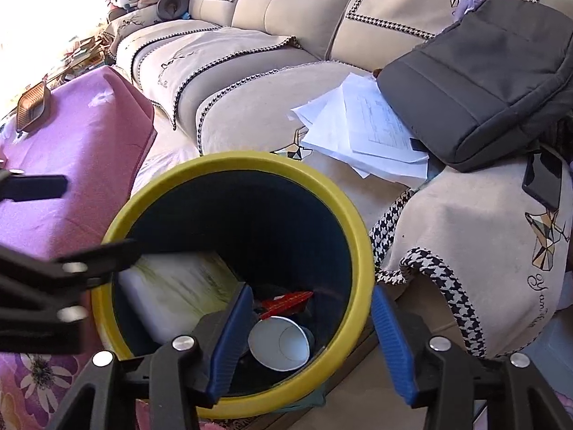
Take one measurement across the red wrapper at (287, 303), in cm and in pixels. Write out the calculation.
Real size ≈ 6.2 cm
Edge pixels: (260, 309), (308, 300)
Apparent size = √((308 - 260)² + (309 - 300)²) = 49 px
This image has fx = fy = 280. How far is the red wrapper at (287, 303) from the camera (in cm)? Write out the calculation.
Depth = focal length · real size / apparent size = 280 · 6.2 / 49 = 35.4 cm
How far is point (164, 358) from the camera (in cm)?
6.5
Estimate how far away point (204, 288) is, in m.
0.259
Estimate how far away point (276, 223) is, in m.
0.307
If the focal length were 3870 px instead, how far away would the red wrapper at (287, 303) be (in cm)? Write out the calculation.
Depth = focal length · real size / apparent size = 3870 · 6.2 / 49 = 489.7 cm
